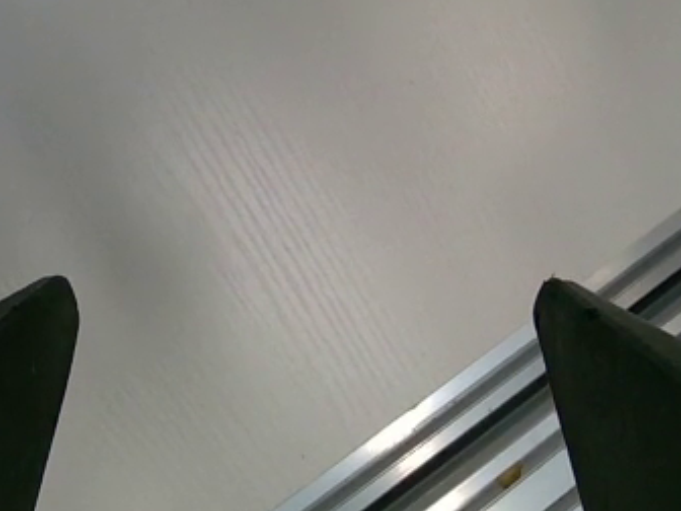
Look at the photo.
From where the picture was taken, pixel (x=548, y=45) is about 14.7 in away.
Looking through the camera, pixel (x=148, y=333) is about 13.0 in away.
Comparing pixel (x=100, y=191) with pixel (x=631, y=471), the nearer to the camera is pixel (x=631, y=471).
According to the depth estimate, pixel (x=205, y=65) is 12.9 in from the camera.
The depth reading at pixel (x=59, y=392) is 5.6 in.
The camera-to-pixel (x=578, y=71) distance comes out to 15.0 in.
